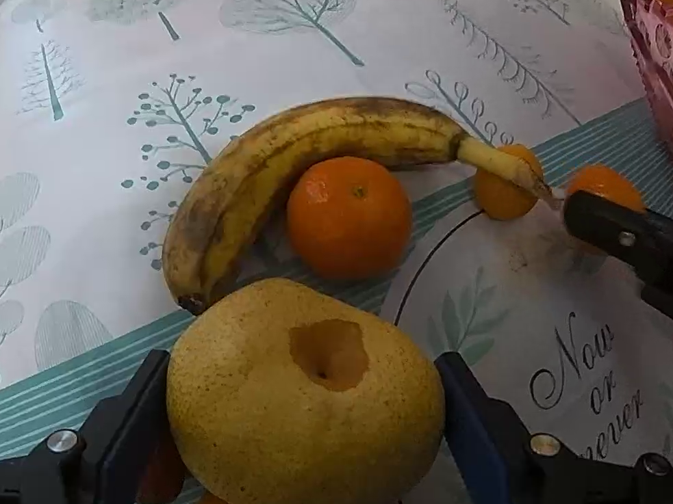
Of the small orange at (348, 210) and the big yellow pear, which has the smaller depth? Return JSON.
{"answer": "big yellow pear"}
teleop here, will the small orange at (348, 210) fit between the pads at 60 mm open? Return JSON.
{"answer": true}
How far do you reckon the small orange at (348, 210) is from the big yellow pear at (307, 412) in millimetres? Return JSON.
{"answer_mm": 73}
